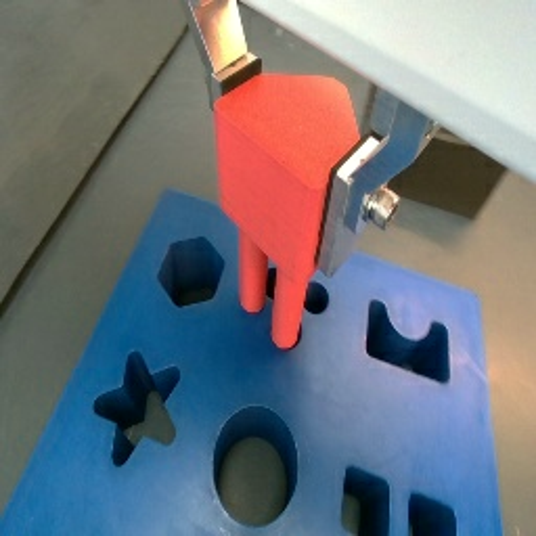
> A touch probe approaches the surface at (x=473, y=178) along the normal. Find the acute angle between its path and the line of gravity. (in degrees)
89
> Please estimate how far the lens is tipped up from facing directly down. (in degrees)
36
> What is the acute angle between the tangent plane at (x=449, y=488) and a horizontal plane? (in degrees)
0
